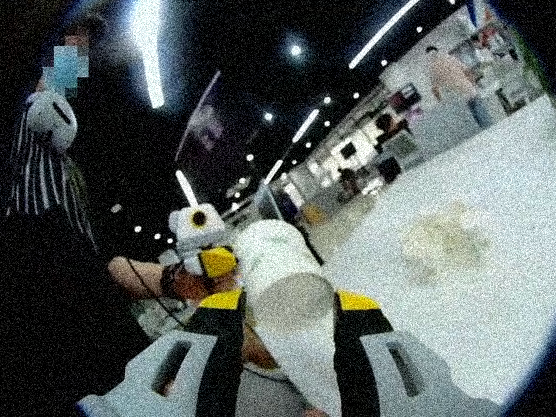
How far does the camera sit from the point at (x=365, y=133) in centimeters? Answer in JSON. {"value_cm": 465}
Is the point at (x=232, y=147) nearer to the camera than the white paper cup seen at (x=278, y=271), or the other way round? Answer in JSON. {"value": "white paper cup seen at (x=278, y=271)"}
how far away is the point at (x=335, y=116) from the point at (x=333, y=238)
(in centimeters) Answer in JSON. {"value_cm": 368}
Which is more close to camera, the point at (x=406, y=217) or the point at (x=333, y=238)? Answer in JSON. {"value": "point at (x=406, y=217)"}
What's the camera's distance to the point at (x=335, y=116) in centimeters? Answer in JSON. {"value_cm": 489}
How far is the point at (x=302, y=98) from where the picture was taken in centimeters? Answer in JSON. {"value_cm": 352}
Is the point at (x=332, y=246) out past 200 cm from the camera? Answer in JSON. {"value": true}
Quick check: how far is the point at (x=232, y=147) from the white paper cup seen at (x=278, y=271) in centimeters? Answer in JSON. {"value_cm": 65}
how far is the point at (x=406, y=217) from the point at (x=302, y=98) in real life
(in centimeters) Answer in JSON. {"value_cm": 392}
